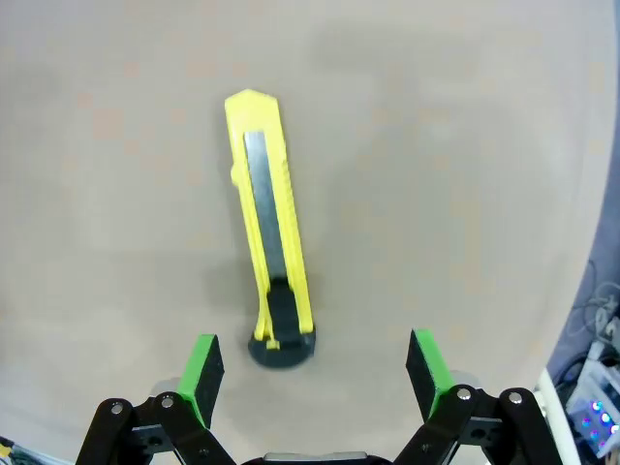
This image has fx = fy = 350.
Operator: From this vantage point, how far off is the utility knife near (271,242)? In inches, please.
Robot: 6.6
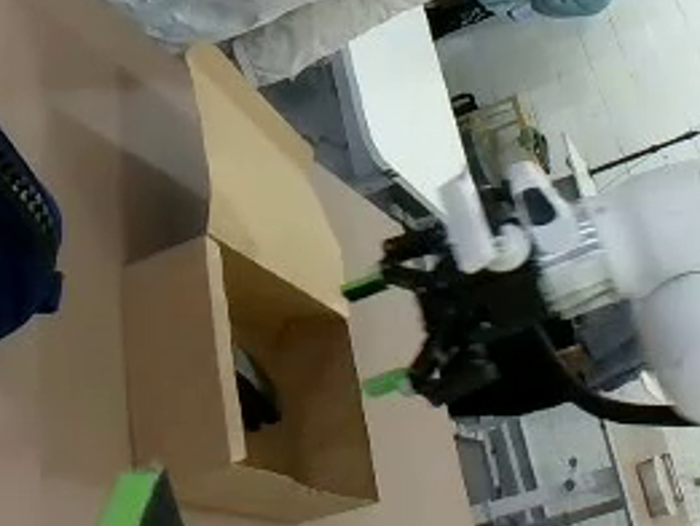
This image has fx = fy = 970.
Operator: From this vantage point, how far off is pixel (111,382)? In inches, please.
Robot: 27.7
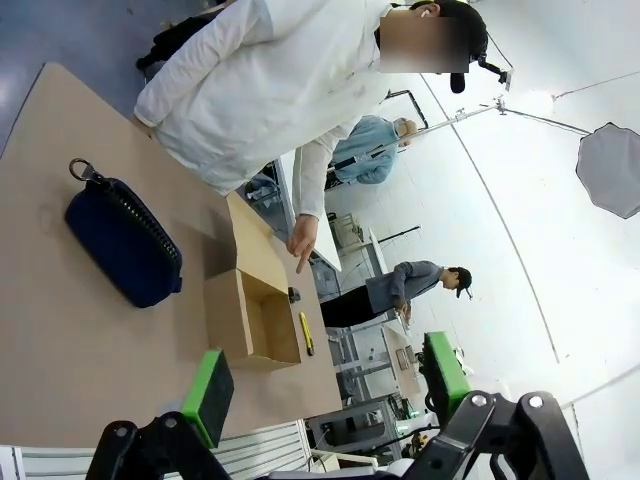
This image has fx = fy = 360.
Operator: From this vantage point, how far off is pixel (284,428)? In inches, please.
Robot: 40.7
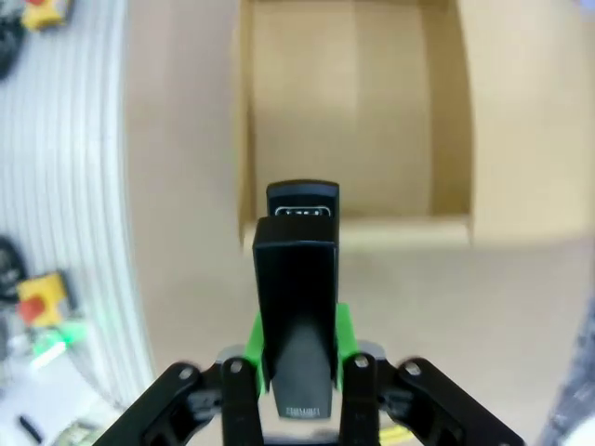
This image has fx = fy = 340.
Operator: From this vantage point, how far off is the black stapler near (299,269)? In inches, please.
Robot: 4.7
